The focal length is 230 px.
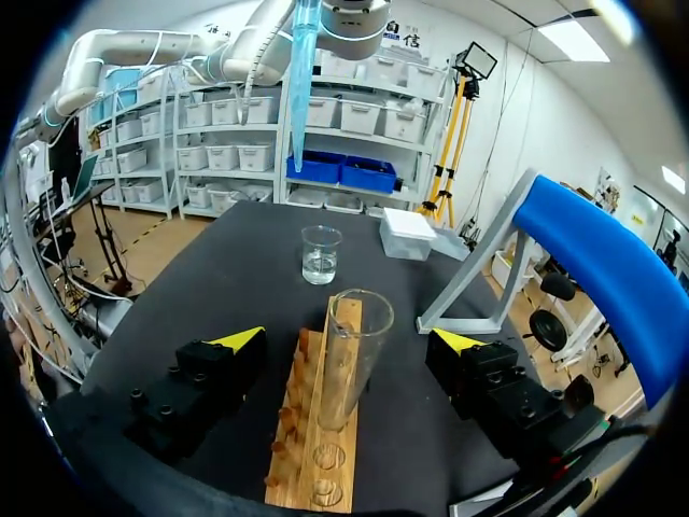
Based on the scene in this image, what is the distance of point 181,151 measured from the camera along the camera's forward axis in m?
1.552

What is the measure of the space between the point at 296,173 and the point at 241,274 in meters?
1.459

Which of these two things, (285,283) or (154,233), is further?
(154,233)

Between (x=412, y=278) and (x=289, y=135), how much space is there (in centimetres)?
157.8

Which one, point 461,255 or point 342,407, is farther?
point 461,255

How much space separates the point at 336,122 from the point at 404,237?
4.799 feet

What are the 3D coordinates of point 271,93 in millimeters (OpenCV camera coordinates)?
(-741, -1519, 1691)

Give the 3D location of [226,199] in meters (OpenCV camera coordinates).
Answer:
(-1.114, -0.474, 1.811)

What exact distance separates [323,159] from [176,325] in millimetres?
1972

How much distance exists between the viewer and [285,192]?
5.906 feet

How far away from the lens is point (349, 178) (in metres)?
1.654

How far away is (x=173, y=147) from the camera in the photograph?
1.526 meters

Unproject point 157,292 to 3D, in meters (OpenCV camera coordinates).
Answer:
(-0.331, 0.070, 0.284)

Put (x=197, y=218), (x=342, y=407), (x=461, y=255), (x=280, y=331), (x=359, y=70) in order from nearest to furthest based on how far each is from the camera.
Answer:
(x=342, y=407)
(x=280, y=331)
(x=461, y=255)
(x=359, y=70)
(x=197, y=218)

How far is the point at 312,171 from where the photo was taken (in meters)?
1.640

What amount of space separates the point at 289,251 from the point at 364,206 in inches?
68.58

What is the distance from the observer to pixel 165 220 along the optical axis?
188.4 cm

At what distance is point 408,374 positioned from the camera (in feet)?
0.846

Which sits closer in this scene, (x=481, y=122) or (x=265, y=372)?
(x=265, y=372)

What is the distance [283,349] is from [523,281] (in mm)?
2192

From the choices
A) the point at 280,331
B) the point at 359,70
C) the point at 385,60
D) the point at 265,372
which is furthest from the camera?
the point at 359,70

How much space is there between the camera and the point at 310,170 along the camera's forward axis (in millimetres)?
1638

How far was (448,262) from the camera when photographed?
507 mm
